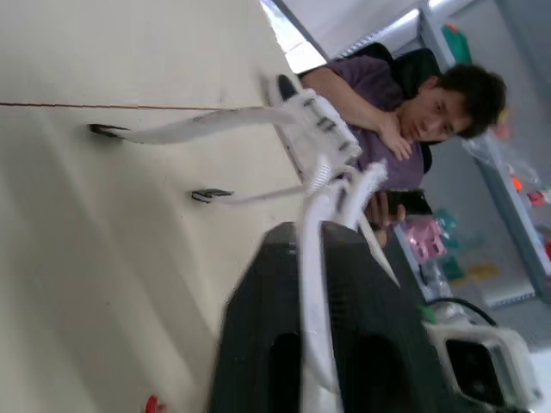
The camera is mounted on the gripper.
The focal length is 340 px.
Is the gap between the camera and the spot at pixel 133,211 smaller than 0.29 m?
yes
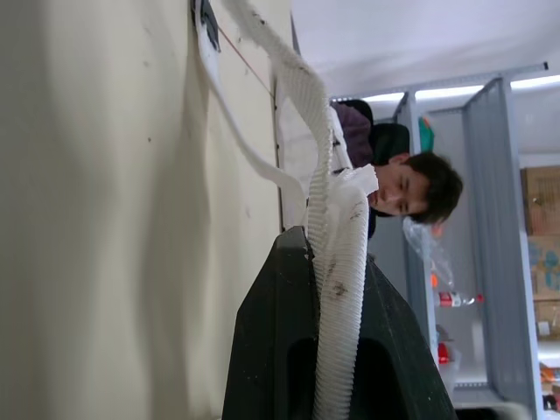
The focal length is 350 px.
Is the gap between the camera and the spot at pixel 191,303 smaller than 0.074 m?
no
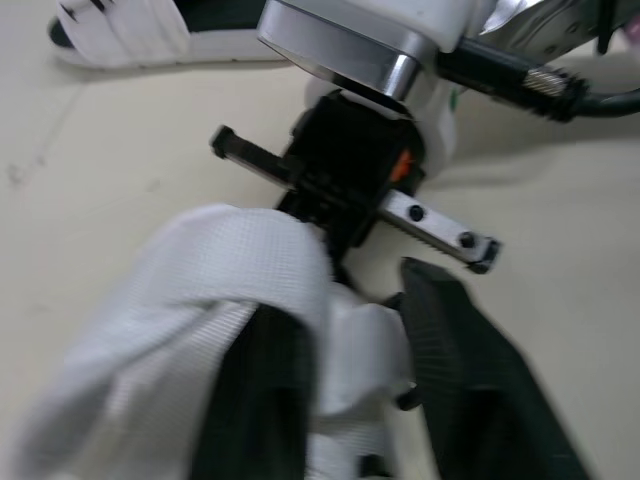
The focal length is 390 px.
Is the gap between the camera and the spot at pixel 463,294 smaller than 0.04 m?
no
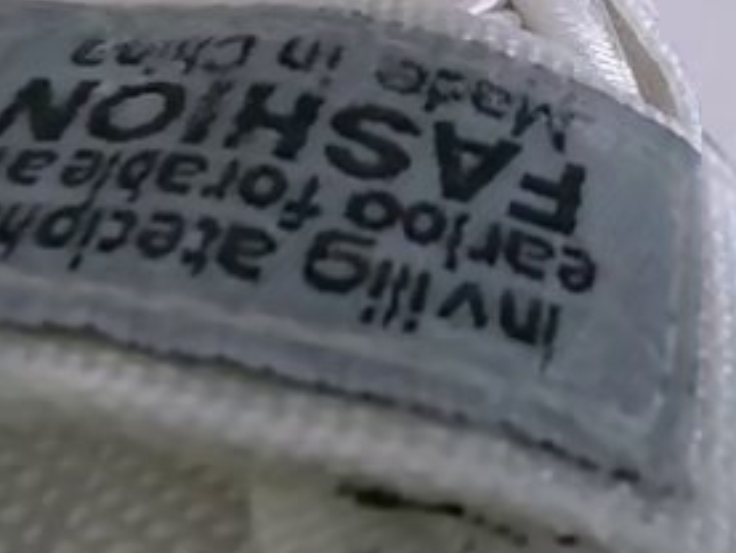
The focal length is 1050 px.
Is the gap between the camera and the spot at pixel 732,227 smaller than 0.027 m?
no
